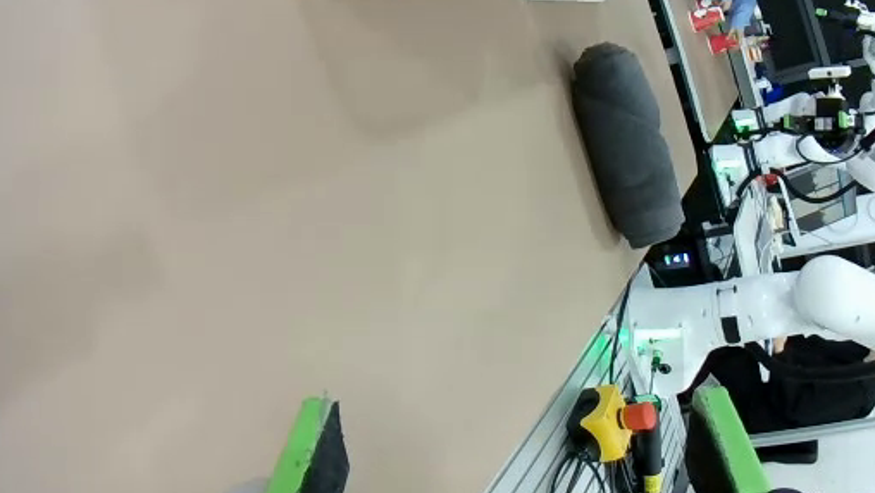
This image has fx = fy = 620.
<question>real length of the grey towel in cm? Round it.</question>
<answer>21cm.</answer>
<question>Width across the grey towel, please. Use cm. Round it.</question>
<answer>8cm.</answer>
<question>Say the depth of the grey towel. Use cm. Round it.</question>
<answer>61cm.</answer>
